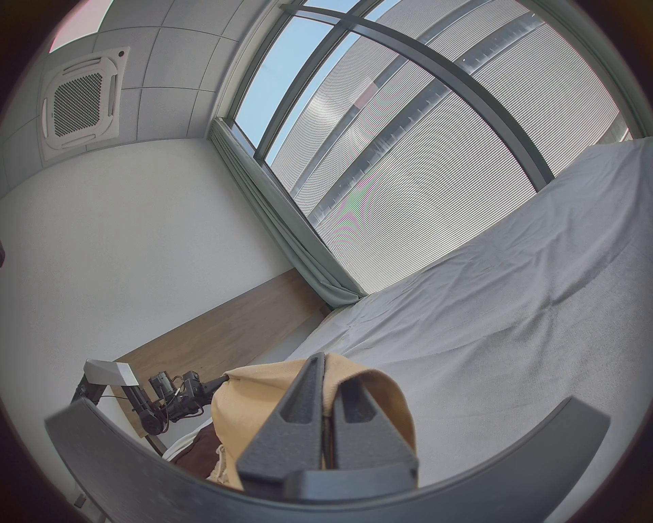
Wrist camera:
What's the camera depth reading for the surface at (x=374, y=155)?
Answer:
The camera sees the surface at (x=374, y=155) at a depth of 0.971 m.
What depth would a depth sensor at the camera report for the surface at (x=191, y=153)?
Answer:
The range from the camera to the surface at (x=191, y=153) is 1.452 m.
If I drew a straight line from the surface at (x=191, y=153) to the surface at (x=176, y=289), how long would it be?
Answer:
Straight-line distance, the surface at (x=191, y=153) to the surface at (x=176, y=289): 1.576 m.
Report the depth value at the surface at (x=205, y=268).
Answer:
The z-distance from the camera to the surface at (x=205, y=268) is 1.052 m.
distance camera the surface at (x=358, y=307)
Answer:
The depth of the surface at (x=358, y=307) is 1.037 m.
